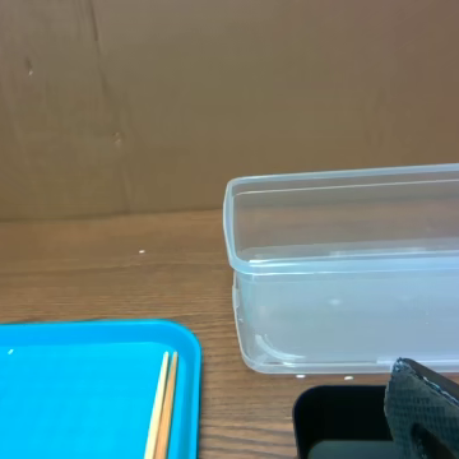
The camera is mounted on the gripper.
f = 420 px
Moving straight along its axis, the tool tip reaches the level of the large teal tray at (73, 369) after 20.3 centimetres.
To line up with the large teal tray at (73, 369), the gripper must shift left.
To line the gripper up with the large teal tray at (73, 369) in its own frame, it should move 10.1 centimetres left and 19.0 centimetres down.
